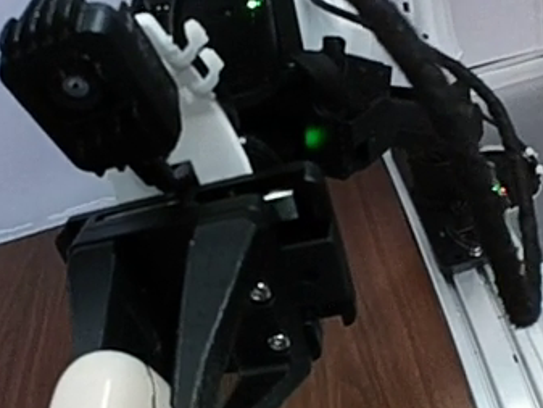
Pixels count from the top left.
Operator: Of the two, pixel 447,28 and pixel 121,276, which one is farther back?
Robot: Pixel 447,28.
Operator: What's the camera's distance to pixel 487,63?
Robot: About 67.0 centimeters.
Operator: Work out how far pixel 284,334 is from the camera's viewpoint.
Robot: About 16.8 centimeters.
